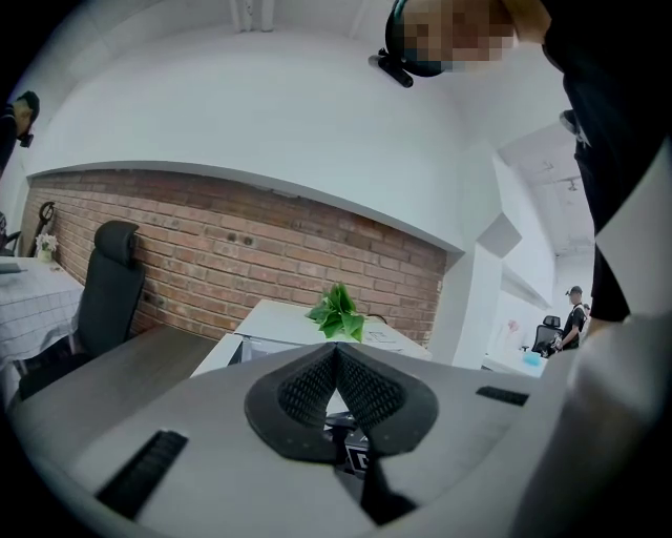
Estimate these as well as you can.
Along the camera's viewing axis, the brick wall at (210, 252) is 55.1 centimeters out.
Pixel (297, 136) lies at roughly 48.5 centimeters from the camera.
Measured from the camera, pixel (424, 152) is 63.9 centimeters away.
